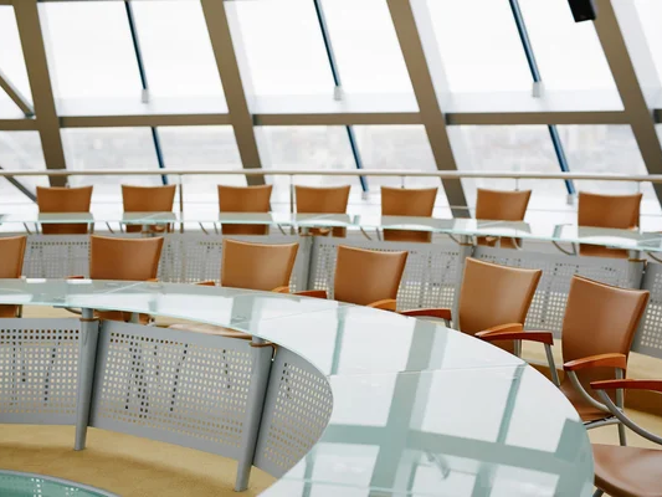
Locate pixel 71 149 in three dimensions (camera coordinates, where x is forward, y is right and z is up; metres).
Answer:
(12.46, -3.85, 1.47)

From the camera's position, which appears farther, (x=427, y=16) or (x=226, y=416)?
(x=427, y=16)

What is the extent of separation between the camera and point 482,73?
407 inches

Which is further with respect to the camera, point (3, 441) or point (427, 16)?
point (427, 16)

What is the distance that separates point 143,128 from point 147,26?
1.57 m

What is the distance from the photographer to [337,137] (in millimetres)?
11610

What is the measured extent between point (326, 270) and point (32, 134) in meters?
7.47

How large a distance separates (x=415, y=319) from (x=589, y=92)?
6941 millimetres

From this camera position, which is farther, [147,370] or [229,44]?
[229,44]

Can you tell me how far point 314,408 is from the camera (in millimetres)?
3416

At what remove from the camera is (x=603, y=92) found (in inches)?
381

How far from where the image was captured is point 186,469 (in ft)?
14.2

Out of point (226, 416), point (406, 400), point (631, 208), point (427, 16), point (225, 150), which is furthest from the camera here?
point (225, 150)

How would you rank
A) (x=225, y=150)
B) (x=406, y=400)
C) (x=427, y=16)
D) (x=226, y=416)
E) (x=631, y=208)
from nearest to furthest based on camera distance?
(x=406, y=400), (x=226, y=416), (x=631, y=208), (x=427, y=16), (x=225, y=150)

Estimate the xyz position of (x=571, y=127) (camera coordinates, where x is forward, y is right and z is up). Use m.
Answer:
(10.22, 2.97, 1.49)

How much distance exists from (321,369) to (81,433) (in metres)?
2.03

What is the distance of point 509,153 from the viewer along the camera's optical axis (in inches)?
427

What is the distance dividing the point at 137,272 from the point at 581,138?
21.7 ft

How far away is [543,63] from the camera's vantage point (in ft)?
32.5

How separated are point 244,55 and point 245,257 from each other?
6309 mm

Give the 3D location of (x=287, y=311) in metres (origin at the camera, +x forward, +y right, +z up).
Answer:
(3.99, -0.21, -0.30)

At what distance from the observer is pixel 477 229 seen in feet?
19.5

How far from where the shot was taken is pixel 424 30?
9.73 m
